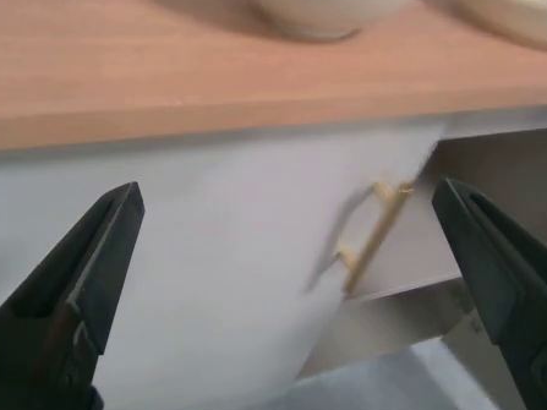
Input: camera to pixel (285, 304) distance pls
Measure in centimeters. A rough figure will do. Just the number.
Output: 46
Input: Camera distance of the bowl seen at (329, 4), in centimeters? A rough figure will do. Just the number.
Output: 23
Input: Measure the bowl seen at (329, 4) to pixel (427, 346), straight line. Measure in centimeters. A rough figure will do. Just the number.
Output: 95
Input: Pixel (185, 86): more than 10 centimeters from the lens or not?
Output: Yes.
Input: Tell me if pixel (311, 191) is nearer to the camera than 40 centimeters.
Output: Yes.
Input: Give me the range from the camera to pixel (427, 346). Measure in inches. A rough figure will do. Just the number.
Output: 39
